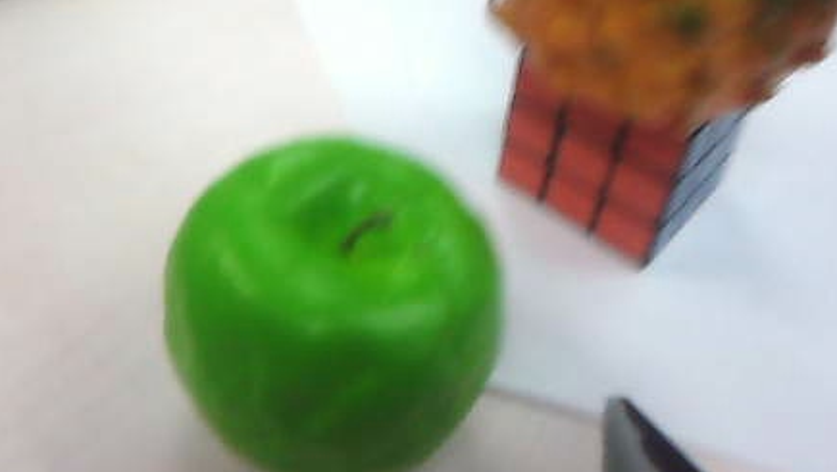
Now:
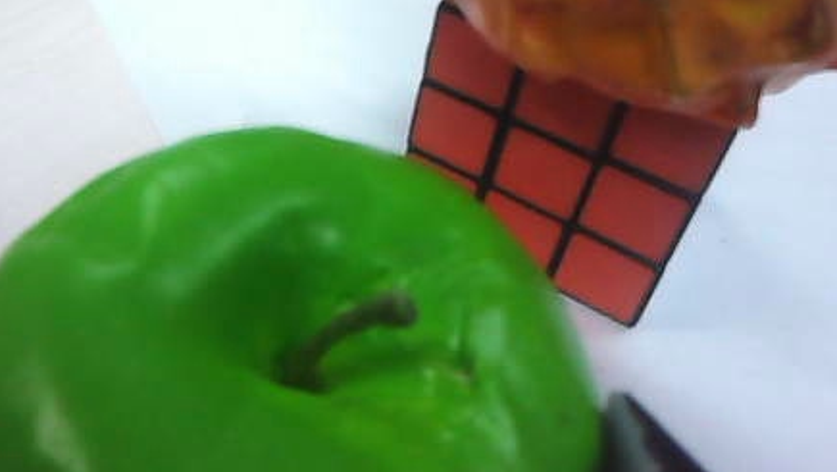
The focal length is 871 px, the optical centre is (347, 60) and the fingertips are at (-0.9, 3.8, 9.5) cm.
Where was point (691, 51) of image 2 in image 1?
[639, 88]
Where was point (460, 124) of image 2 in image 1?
[535, 126]
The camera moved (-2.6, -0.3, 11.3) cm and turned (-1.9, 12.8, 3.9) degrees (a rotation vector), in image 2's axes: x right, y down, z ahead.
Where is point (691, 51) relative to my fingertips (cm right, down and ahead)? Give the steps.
In image 1: (639, 88)
Lens distortion: small
With the camera's turn undone = (639, 88) rotated by (1.9, -12.8, -3.9) degrees = (435, 46)
Disparity in x = 435 − 691 = -256 px
Pixels from centre = 435 − 347 = 88 px
Depth = (focal length × move right − pixels from centre × move ahead) ÷ disparity = (871 × (-2.6) − 88 × 11.3) ÷ (-256) = (-2264.6 − 994.4) ÷ (-256) = -3259 ÷ (-256) = 12.7 cm
Right of the camera = (x − centre x) × depth ÷ focal length = (691 − 347) × 12.7 ÷ 871 = 5.0 cm
Down from the camera = (y − centre y) × depth ÷ focal length = (51 − 60) × 12.7 ÷ 871 = -0.1 cm
Offset = (right, down, depth) − fingertips = (5.0, -0.1, 12.7) − (-0.9, 3.8, 9.5) = (5.9, -3.9, 3.2) cm
Between the fingers? no
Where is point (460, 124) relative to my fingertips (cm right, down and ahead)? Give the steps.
In image 1: (535, 126)
Lens distortion: small
With the camera's turn undone = (535, 126) rotated by (1.9, -12.8, -3.9) degrees = (341, 90)
Disparity in x = 341 − 460 = -119 px
Pixels from centre = 341 − 347 = -6 px
Depth = (focal length × move right − pixels from centre × move ahead) ÷ disparity = (871 × (-2.6) − (-6) × 11.3) ÷ (-119) = (-2264.6 − (-67.8)) ÷ (-119) = -2196.8 ÷ (-119) = 18.5 cm
Right of the camera = (x − centre x) × depth ÷ focal length = (460 − 347) × 18.5 ÷ 871 = 2.4 cm
Down from the camera = (y − centre y) × depth ÷ focal length = (124 − 60) × 18.5 ÷ 871 = 1.4 cm
Offset = (right, down, depth) − fingertips = (2.4, 1.4, 18.5) − (-0.9, 3.8, 9.5) = (3.3, -2.4, 9.0) cm
Between the fingers? no
